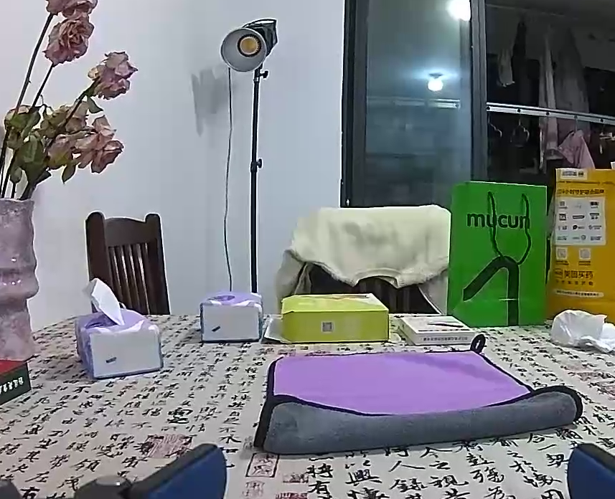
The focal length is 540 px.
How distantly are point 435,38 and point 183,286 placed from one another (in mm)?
1648

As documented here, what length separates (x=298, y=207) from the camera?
2354 mm

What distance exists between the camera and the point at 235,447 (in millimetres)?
425

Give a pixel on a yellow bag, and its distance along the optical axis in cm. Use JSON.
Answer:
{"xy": [599, 247], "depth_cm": 89.2}

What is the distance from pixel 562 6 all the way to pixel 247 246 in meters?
2.385

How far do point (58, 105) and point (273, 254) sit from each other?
4.557 ft

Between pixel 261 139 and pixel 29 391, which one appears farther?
pixel 261 139

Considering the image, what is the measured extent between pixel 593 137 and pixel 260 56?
2.328 meters

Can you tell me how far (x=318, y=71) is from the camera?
236.0 centimetres

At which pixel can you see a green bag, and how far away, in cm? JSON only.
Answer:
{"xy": [498, 254], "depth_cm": 93.2}

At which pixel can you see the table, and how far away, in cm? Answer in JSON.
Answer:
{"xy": [41, 434], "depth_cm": 44.5}

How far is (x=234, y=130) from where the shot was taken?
2.178 metres

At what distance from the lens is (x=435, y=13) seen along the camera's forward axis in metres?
2.413

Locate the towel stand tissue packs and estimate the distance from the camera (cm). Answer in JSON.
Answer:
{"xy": [117, 340], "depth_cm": 63.9}

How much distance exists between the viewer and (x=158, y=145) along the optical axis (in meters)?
1.707

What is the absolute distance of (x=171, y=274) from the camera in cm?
179.6

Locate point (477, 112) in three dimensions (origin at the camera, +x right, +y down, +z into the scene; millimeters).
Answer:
(784, -667, 2408)

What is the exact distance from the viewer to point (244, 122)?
218.0 centimetres

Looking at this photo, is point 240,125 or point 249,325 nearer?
point 249,325

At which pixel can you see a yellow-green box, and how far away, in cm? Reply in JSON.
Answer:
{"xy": [333, 317], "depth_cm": 82.5}

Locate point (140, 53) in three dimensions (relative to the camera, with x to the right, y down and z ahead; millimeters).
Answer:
(-515, -593, 1488)

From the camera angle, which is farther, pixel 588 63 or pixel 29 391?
pixel 588 63
